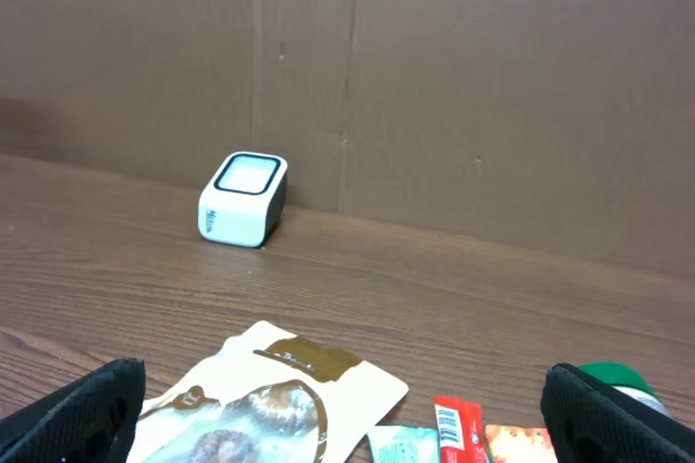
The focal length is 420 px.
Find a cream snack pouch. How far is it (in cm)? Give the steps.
Location: (278, 400)
Edge pixels: (167, 392), (406, 392)
Span in pixels = 406 - 167 = 239 px
Physical span ≈ 17.7 cm
Depth = focal length × physical span / span in pixels = 420 × 17.7 / 239 = 31.1 cm
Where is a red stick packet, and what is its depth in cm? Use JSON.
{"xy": [456, 412], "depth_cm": 27.8}
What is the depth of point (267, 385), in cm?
29.4
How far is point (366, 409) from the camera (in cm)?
29.3
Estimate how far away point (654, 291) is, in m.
0.51
